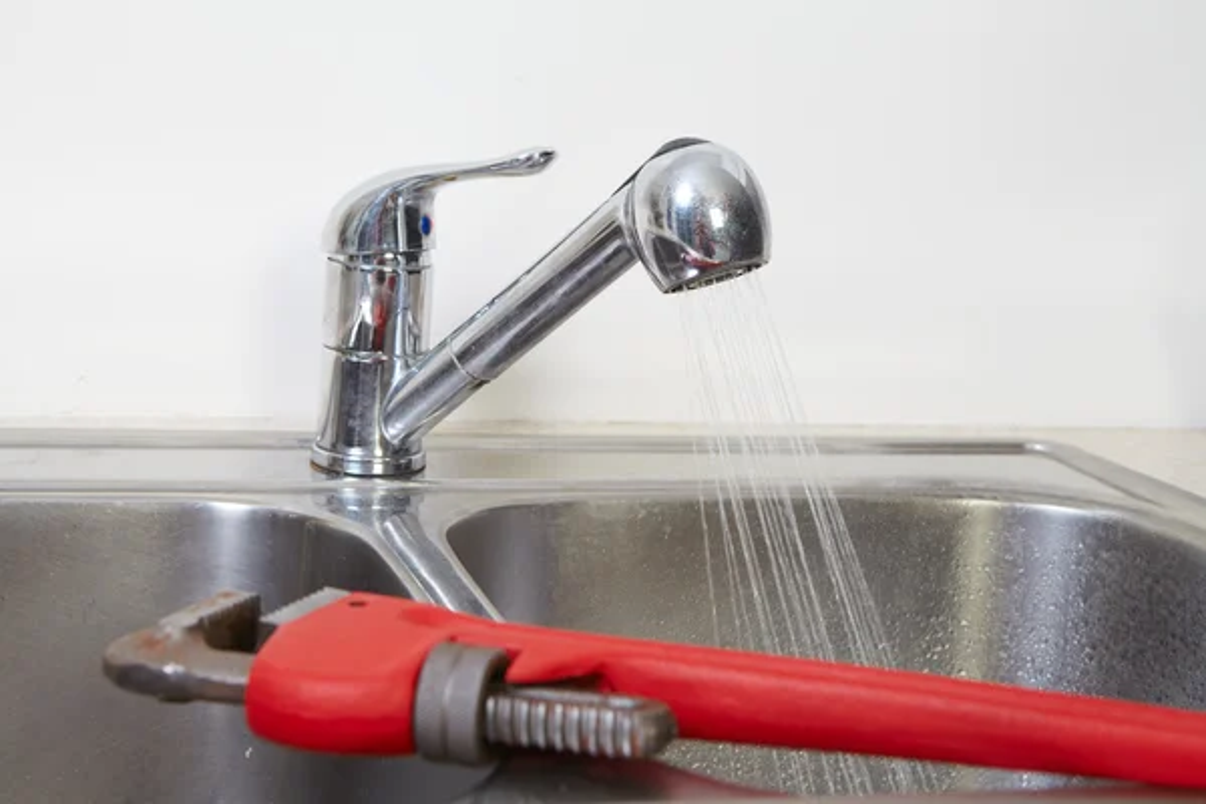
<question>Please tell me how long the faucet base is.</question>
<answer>5.2 centimeters.</answer>
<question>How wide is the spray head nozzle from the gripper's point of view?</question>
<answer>5.4 centimeters.</answer>
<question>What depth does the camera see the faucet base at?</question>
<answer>100.8 centimeters.</answer>
